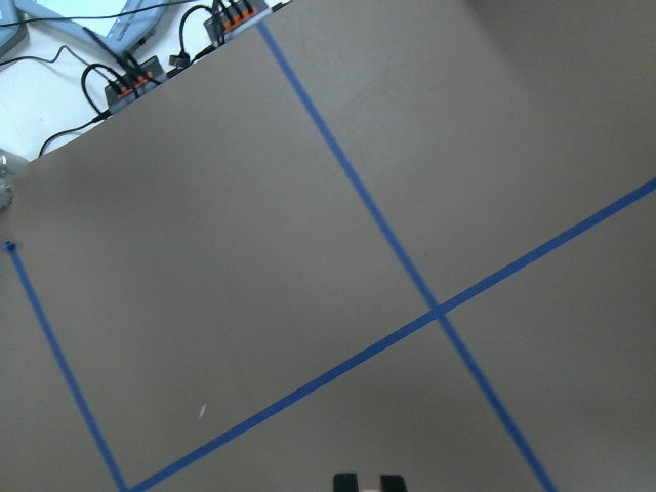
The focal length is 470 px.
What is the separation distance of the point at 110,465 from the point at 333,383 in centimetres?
26.5

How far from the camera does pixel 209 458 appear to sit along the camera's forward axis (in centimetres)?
50.7

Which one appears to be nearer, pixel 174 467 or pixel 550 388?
pixel 550 388

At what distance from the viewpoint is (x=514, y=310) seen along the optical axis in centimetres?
48.6

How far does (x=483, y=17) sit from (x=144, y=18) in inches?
17.60

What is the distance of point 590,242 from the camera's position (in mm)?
484

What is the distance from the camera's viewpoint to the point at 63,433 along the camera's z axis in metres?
0.53

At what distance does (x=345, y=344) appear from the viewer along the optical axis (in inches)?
19.85

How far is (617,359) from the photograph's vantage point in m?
0.47

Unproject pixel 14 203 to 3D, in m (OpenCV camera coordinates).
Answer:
(-0.389, -0.051, 0.585)

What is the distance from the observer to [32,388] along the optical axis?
54.7 cm

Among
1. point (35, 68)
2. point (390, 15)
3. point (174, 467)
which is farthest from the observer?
point (35, 68)

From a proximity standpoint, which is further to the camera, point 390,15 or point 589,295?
point 390,15

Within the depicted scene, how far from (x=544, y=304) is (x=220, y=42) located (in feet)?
1.65

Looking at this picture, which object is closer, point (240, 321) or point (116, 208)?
point (240, 321)

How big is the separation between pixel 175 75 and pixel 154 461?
1.469ft

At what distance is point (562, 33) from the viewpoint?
0.52 m

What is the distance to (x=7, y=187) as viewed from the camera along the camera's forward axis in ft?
1.90

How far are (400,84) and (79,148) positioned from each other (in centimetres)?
39.6

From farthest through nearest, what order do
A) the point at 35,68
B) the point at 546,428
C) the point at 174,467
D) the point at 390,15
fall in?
1. the point at 35,68
2. the point at 390,15
3. the point at 174,467
4. the point at 546,428

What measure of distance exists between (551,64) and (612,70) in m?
0.06

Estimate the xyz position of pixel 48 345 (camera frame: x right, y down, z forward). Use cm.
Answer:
(-32.7, 11.8, 55.2)

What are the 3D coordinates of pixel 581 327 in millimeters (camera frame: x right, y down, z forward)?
(253, 83, 474)
